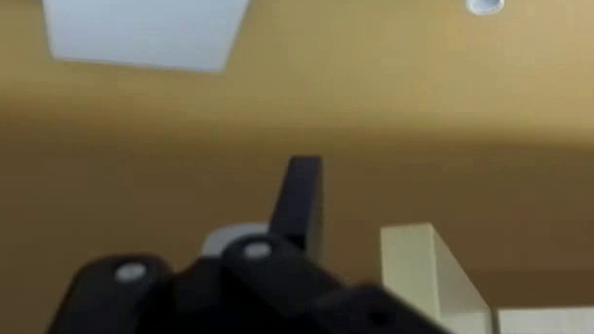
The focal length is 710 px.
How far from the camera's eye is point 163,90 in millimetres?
915

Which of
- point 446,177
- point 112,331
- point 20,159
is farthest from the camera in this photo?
point 446,177

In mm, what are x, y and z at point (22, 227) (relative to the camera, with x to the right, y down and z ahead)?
(-304, 65, 848)

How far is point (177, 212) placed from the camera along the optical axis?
0.886 meters

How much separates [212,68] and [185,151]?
0.108m

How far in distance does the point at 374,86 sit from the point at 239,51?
0.192 metres

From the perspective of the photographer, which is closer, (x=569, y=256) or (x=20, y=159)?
(x=20, y=159)

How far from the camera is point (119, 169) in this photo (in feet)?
2.900

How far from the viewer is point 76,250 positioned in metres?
0.851

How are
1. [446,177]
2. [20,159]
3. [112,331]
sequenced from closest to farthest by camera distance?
[112,331]
[20,159]
[446,177]

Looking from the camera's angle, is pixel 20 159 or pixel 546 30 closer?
pixel 20 159

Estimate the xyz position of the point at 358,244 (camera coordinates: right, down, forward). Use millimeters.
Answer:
(81, 100, 927)

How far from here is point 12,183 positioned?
85.5 centimetres

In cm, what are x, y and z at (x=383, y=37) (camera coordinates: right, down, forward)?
(12.5, -18.7, 100.2)

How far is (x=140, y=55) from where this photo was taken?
2.822ft

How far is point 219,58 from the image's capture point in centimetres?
86.6

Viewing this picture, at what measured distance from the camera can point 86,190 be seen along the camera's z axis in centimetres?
87.0

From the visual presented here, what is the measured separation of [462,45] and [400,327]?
98.8cm

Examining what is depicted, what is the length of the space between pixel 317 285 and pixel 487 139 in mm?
942

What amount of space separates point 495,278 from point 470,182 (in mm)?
135

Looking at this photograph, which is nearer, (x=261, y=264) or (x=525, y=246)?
(x=261, y=264)

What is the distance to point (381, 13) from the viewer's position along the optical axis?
100.8 centimetres

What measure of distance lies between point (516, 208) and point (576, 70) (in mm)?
258
